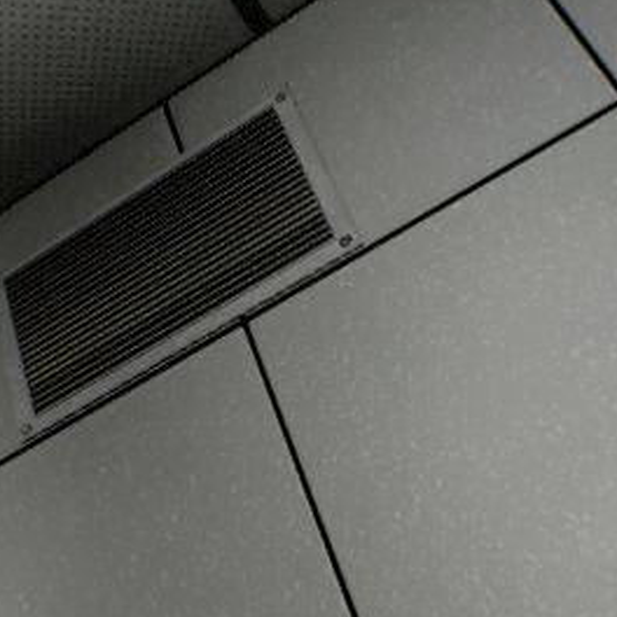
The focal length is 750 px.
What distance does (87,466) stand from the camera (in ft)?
5.72

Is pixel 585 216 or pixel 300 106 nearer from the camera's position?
pixel 585 216

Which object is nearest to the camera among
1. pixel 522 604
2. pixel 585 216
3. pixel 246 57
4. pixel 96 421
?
pixel 522 604

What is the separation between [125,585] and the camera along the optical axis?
1.60 metres

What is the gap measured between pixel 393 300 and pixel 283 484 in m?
0.44

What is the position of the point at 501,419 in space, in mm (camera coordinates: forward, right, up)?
(1383, 364, -212)

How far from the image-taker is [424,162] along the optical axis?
1635 mm

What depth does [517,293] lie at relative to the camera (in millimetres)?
1451

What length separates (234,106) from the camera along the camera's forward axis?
192 cm

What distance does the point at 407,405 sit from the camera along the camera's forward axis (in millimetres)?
1469

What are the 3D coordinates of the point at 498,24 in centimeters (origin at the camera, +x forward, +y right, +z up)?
(167, 42, 62)

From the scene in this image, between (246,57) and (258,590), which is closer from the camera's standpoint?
(258,590)

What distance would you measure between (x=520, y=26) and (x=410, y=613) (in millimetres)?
1242

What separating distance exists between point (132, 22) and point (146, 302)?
65cm

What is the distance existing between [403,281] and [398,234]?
109 millimetres

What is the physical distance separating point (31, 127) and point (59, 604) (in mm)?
1148

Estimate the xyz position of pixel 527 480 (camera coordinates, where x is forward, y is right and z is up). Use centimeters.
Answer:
(133, 40, -31)

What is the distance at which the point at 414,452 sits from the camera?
1.43m

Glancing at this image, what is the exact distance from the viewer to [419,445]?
1.43m

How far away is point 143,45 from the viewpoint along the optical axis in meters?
1.84

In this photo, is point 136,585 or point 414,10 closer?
point 136,585

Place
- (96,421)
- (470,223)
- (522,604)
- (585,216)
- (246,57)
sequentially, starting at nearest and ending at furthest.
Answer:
(522,604) → (585,216) → (470,223) → (96,421) → (246,57)

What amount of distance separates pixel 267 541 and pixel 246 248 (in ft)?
2.16
